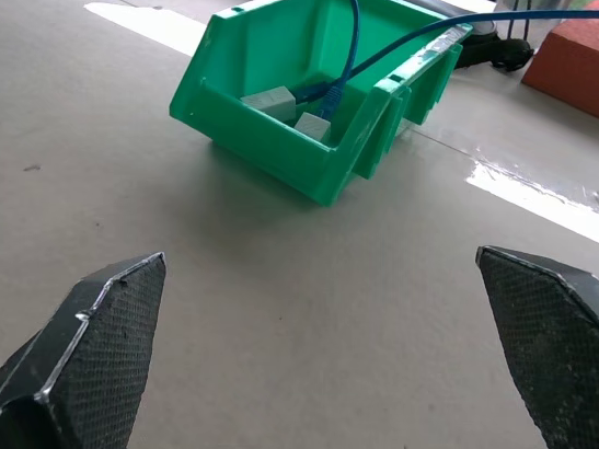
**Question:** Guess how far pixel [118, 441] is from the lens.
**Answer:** Close to 73mm.

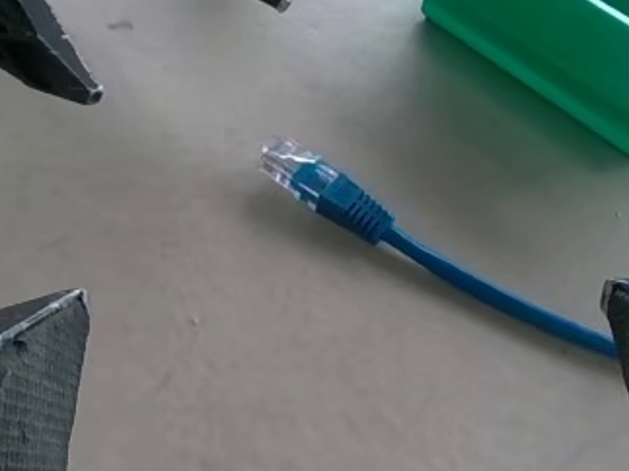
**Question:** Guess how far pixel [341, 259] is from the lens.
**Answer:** Close to 211mm.

